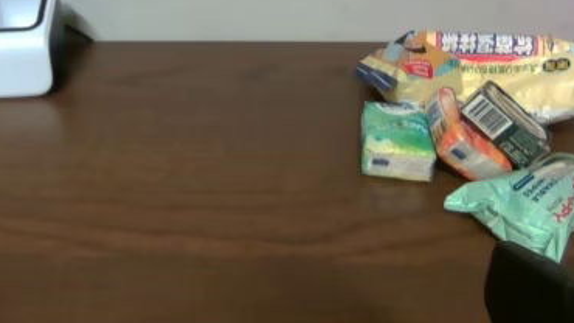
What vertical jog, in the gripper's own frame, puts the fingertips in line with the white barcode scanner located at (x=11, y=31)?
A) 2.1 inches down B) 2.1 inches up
A) 2.1 inches down
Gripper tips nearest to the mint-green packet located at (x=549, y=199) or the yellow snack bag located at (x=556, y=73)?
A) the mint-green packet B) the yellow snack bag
A) the mint-green packet
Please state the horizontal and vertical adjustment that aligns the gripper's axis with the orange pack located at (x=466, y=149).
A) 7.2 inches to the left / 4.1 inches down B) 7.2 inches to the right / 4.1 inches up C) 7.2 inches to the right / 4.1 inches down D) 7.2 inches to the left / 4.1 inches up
C) 7.2 inches to the right / 4.1 inches down
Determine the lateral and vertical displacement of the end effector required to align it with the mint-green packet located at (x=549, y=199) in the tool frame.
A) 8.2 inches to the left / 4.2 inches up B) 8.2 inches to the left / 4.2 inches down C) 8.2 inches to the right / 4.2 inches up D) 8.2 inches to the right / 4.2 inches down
D) 8.2 inches to the right / 4.2 inches down
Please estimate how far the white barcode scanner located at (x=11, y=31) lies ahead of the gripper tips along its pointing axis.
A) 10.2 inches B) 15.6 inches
B) 15.6 inches
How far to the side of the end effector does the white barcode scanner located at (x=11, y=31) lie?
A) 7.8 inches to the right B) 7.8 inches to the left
B) 7.8 inches to the left
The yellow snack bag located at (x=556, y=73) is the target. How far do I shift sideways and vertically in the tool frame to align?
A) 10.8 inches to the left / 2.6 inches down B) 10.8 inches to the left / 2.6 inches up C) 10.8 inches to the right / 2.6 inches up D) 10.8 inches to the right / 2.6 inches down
D) 10.8 inches to the right / 2.6 inches down
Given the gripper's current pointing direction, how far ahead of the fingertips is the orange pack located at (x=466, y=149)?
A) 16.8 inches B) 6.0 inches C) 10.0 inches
C) 10.0 inches
